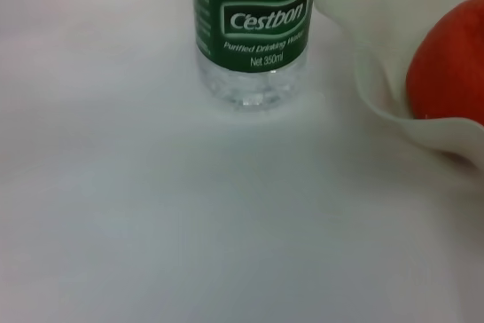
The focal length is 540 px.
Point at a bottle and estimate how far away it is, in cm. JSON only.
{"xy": [251, 26], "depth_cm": 24.9}
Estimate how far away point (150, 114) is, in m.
0.295
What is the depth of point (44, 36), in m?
0.332
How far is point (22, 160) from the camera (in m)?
0.276
